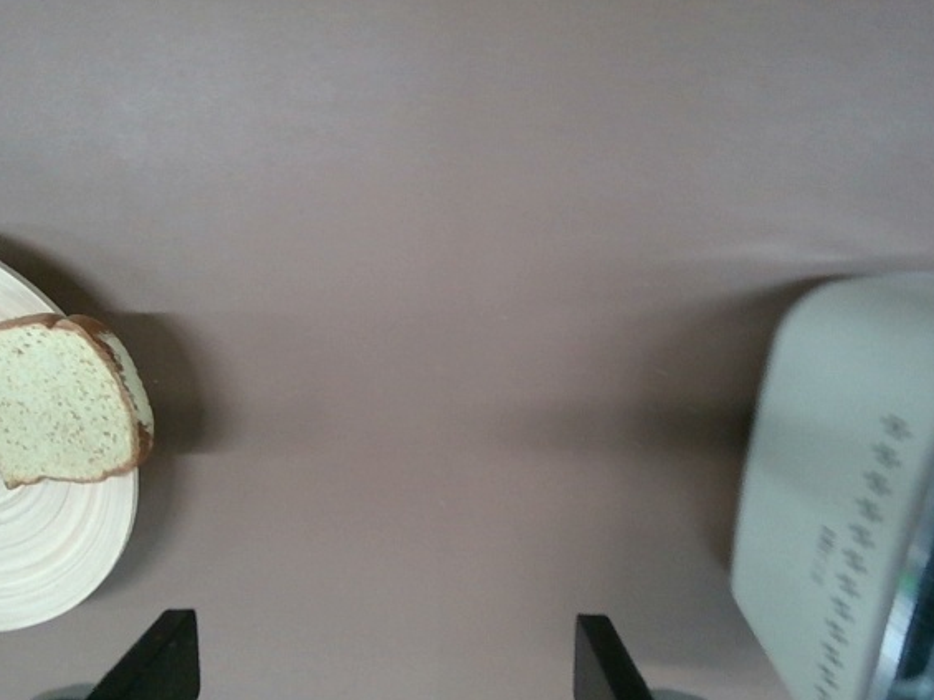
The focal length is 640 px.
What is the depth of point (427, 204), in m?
0.390
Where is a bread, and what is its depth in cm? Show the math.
Pixel: (50, 384)
Edges: (14, 320), (99, 479)
Size in pixels = √((99 - 14)² + (479 - 320)²) = 180 px
True size ≈ 10.9 cm
Depth = focal length × true size / size in pixels = 640 × 10.9 / 180 = 38.8 cm
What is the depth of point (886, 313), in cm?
30.6
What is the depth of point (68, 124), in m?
0.389
